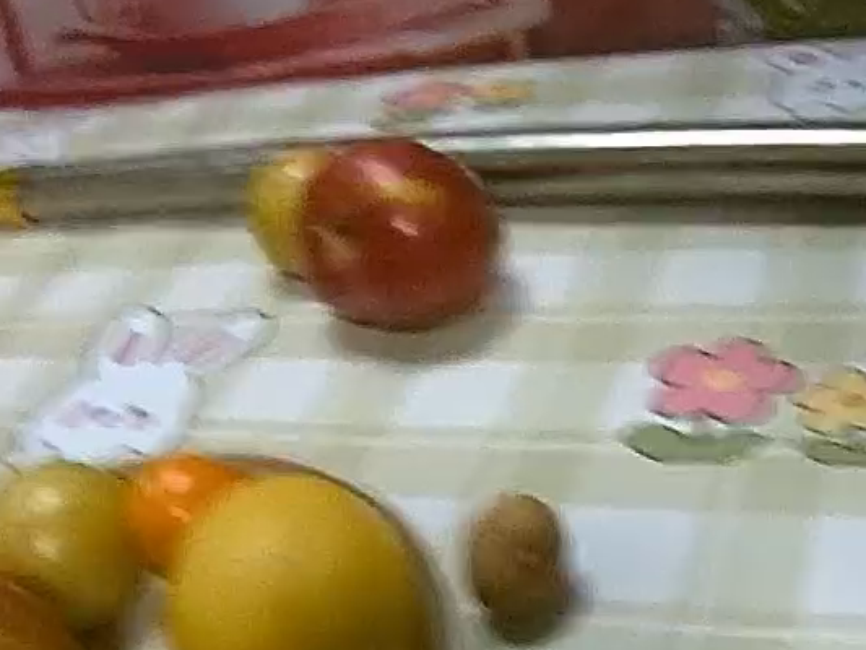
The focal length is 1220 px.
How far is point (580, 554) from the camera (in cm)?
31.9
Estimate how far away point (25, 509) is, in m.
0.306
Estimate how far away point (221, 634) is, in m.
0.256
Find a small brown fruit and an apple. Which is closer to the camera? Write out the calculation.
Small brown fruit: pixel (519, 546), depth ≈ 29.3 cm
Apple: pixel (400, 231), depth ≈ 38.6 cm
Comparison: 29.3 < 38.6
Answer: small brown fruit
